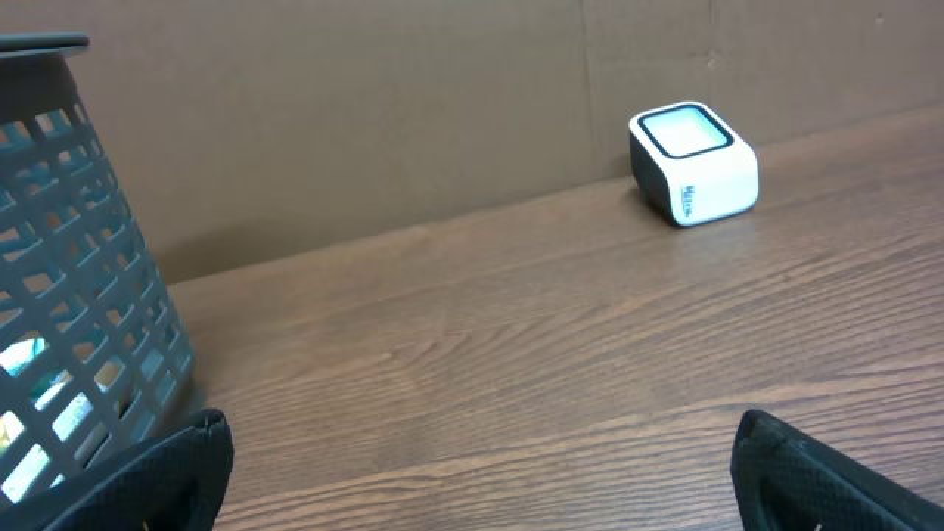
By how much should the gripper move forward to bring its tips level with the basket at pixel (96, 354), in centimetres?
16 centimetres
what sideways move puts the gripper in line with the basket, in centimetres?
23 centimetres to the left
